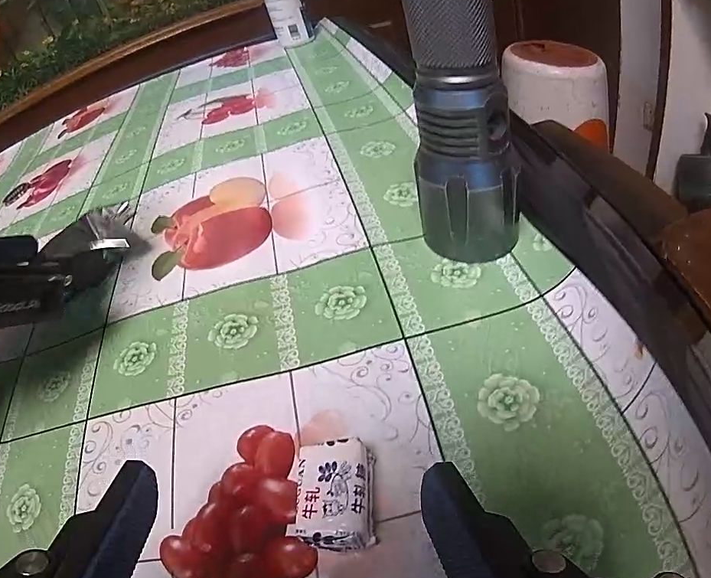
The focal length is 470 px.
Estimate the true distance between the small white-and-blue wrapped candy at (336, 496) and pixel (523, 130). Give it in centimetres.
roughly 26.5 cm

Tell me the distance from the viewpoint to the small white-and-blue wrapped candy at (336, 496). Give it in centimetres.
roughly 12.6 cm

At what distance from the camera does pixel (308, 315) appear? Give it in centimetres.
roughly 20.1 cm

